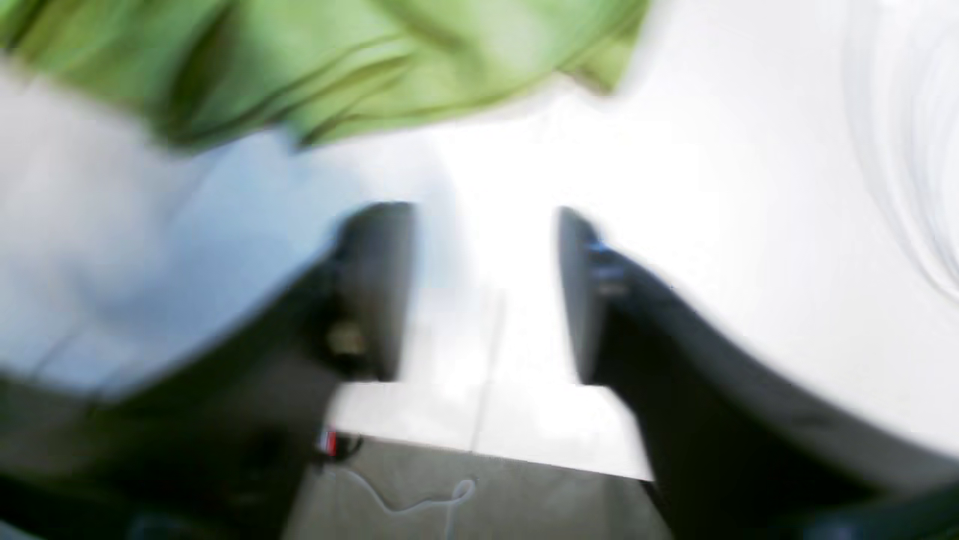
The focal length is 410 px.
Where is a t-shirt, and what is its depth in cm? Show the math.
Location: (337, 60)
Endpoints: (45, 75), (622, 75)
Size in the image = 622 - 45 = 577 px
Physical size ≈ 24.0 cm
Depth = focal length × physical size / size in the image = 410 × 24.0 / 577 = 17.1 cm
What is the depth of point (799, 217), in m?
0.205
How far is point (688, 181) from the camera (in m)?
0.195
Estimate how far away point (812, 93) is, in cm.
19.8
